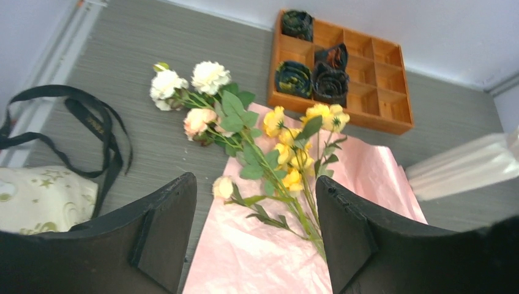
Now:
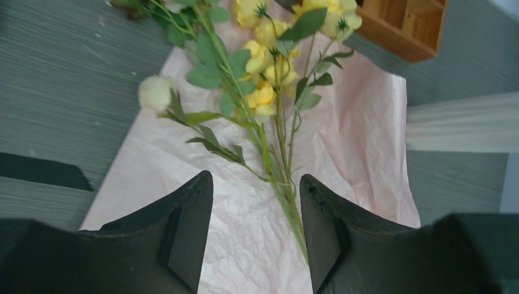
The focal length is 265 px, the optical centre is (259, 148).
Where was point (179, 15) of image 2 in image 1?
[230, 137]
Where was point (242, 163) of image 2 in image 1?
[287, 228]
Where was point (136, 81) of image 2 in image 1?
[208, 182]
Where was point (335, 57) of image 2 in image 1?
[335, 143]
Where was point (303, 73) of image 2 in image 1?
[316, 157]
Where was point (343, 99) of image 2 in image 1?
[351, 170]
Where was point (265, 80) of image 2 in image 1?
[291, 167]
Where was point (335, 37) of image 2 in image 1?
[332, 130]
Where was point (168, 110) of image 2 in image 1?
[231, 197]
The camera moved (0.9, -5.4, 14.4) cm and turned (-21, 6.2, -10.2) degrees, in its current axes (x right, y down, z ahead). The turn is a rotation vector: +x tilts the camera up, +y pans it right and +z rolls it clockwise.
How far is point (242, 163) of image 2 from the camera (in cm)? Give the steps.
Same point in image 1: (287, 228)
Lens distortion: small
Corrected for the turn = (287, 228) rotated by (21, -6.2, 10.2) degrees = (252, 130)
Parallax in y = 130 - 163 = -33 px
Pixels from centre = 130 - 148 = -18 px
Depth = (focal length · move down - pixels from centre · move ahead) / parallax = (265 · (-5.4) - (-18) · 14.4) / (-33) = (-1431 - (-259.2)) / (-33) = -1171.8 / (-33) = 35.5 cm
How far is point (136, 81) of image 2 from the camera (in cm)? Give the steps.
Same point in image 1: (208, 182)
Lens distortion: small
Corrected for the turn = (208, 182) rotated by (21, -6.2, 10.2) degrees = (179, 70)
Parallax in x = 179 - 136 = 43 px
Pixels from centre = 179 - 259 = -80 px
Depth = (focal length · move right - pixels from centre · move ahead) / parallax = (265 · 0.9 - (-80) · 14.4) / 43 = (238.5 - (-1152)) / 43 = 1390.5 / 43 = 32.3 cm
